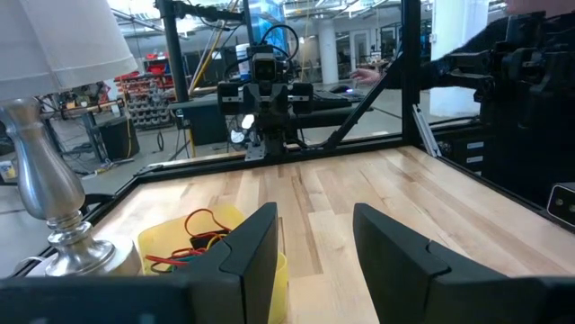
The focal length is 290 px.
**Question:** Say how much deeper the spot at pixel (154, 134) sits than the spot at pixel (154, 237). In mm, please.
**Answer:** 3104 millimetres

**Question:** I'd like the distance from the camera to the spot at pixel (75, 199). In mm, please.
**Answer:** 355 millimetres

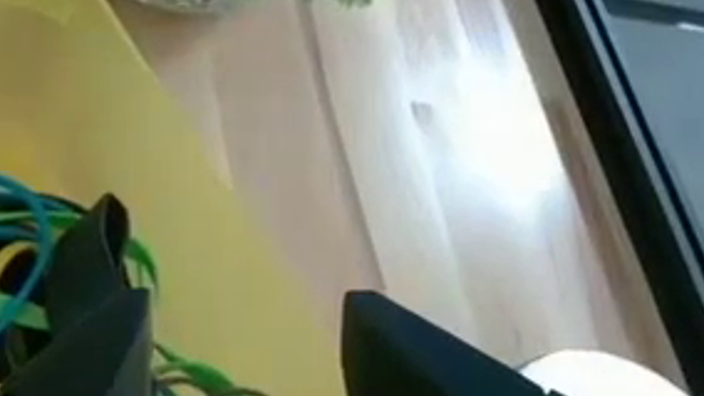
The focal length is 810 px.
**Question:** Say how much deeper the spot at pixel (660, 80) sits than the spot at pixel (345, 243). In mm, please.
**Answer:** 1834 millimetres

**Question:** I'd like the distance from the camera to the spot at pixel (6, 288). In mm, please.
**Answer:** 187 millimetres

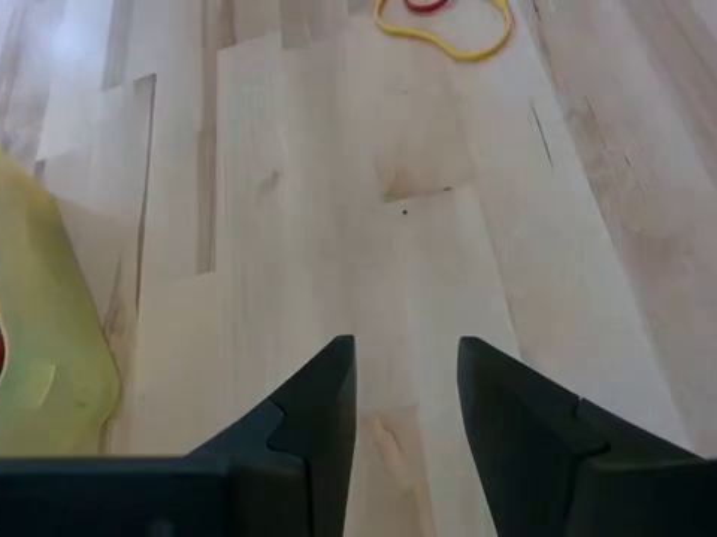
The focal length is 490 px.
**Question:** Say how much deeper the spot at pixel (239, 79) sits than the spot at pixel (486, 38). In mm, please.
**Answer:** 39 millimetres

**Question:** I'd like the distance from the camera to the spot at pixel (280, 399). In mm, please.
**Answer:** 75 millimetres

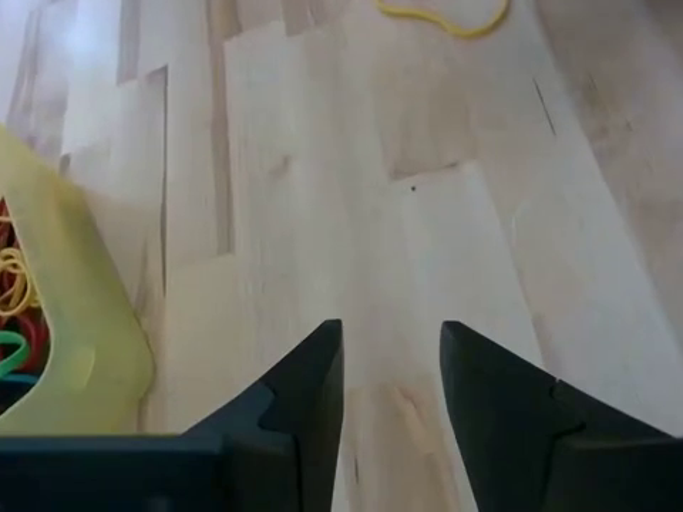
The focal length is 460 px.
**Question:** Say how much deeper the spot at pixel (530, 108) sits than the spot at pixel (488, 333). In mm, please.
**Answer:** 29 millimetres

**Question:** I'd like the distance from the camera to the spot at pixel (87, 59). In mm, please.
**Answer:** 351 millimetres

